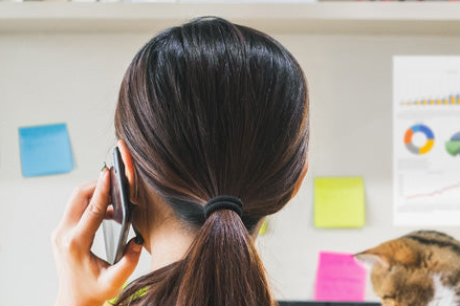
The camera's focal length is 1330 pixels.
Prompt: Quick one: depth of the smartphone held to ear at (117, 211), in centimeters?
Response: I'd estimate 128.4 cm.

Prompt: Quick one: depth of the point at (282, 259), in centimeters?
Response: I'd estimate 200.6 cm.

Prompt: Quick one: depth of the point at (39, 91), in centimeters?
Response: I'd estimate 199.8 cm.

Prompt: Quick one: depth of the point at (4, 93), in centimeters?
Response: I'd estimate 199.8 cm.

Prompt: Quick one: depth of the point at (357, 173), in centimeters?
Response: I'd estimate 200.4 cm.

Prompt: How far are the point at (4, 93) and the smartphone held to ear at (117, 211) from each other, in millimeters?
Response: Around 806 mm, point to point.

